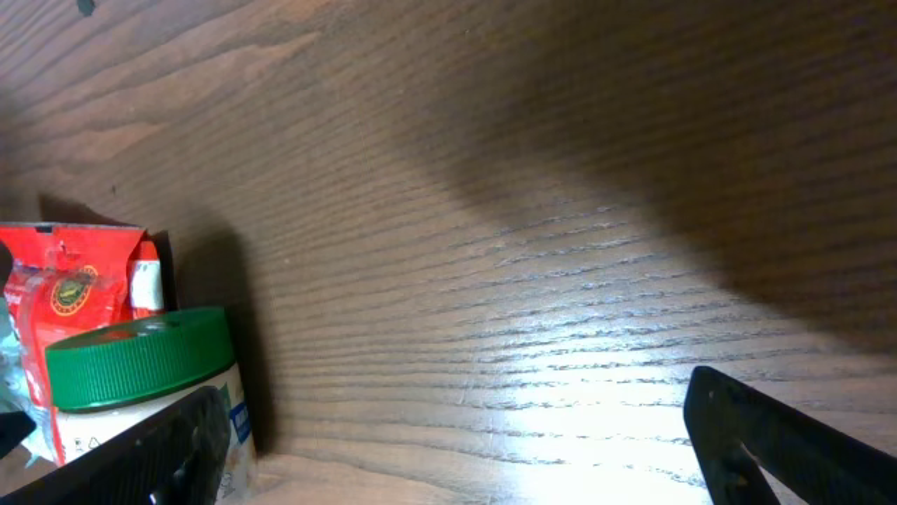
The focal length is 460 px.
gripper advance to level with the jar near (129, 366) (millimetres) = 61
the jar near (129, 366) side relative to gripper (left/right) = left
